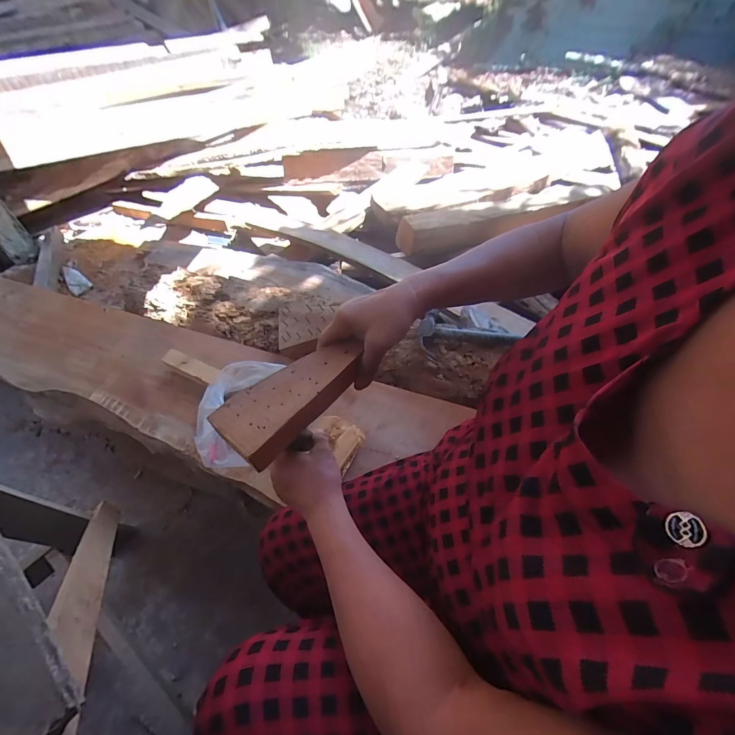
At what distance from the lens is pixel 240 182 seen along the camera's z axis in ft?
6.30

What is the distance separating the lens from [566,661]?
144mm

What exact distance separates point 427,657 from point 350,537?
12.0 cm

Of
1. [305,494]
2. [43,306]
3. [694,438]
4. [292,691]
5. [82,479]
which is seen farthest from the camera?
[43,306]

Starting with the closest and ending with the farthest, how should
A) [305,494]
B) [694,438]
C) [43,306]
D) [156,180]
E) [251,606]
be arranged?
[694,438] → [305,494] → [251,606] → [43,306] → [156,180]

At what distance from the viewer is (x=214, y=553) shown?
0.85m

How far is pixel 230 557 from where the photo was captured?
0.84 m

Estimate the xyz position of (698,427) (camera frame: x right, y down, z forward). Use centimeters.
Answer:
(14.5, 2.6, 15.6)

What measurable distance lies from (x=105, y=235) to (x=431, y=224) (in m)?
1.63

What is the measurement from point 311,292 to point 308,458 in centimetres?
68.4

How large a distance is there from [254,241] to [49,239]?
104.8 cm

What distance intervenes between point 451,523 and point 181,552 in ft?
2.63

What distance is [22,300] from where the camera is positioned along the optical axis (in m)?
1.12

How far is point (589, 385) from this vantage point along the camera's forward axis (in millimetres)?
210

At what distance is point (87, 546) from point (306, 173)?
183.3 cm

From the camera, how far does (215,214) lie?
169.4 centimetres

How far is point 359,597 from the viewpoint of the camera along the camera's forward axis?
288mm

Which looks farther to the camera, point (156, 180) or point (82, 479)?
point (156, 180)

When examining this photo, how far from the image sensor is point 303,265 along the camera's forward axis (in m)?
1.09

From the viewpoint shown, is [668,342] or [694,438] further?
[668,342]

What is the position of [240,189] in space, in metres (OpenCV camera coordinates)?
(-0.672, -0.943, 1.885)

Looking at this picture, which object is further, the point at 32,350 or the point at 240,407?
the point at 32,350

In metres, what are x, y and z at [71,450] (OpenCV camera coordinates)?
(-0.841, 0.235, 1.014)
